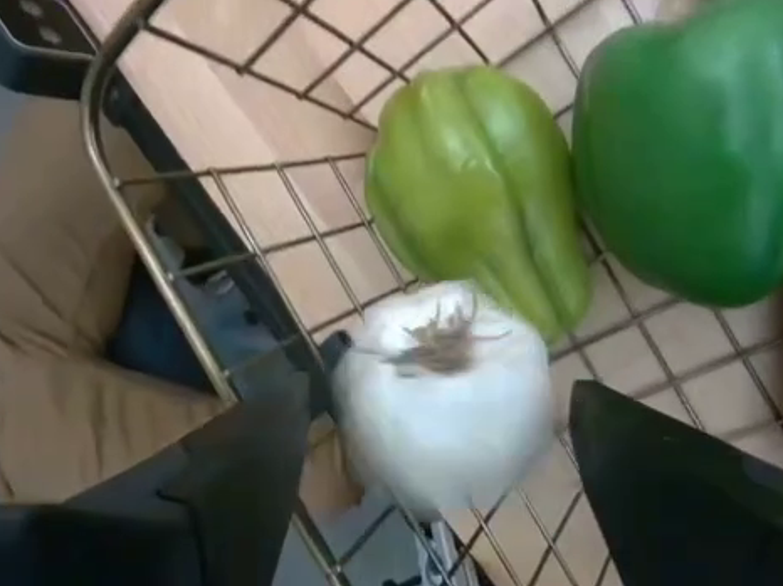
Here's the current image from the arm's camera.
Operator: Please indicate whether the gripper jaws are to the right or left of the green pepper at (748, 104) in the image.
Robot: left
Operator: In the image, which vertical direction moves the gripper toward the green pepper at (748, 104)?
Robot: up
